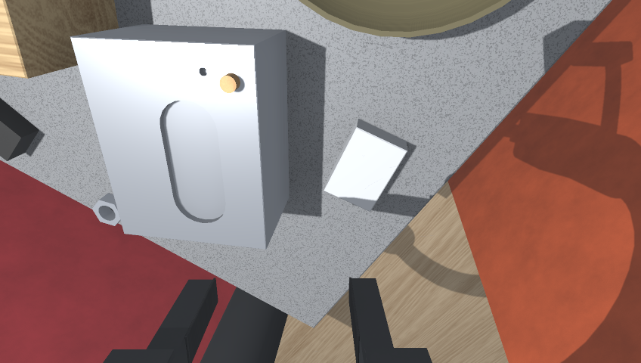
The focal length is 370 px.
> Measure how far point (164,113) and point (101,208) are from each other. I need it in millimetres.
181 mm
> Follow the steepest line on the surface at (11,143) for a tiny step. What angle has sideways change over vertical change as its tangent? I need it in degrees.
89 deg
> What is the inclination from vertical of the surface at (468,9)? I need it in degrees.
23 deg
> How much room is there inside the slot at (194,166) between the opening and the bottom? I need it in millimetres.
5 mm
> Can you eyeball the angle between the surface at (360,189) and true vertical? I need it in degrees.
90 deg
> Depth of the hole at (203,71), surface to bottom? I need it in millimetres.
5 mm
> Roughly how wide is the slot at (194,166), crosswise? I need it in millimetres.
37 mm
